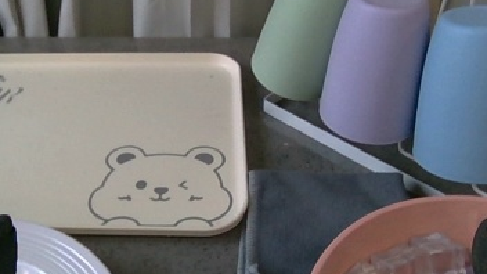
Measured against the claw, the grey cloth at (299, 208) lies right.
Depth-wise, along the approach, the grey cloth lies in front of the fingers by 24.4 cm.
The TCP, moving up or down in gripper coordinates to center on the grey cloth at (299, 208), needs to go 20.0 cm down.
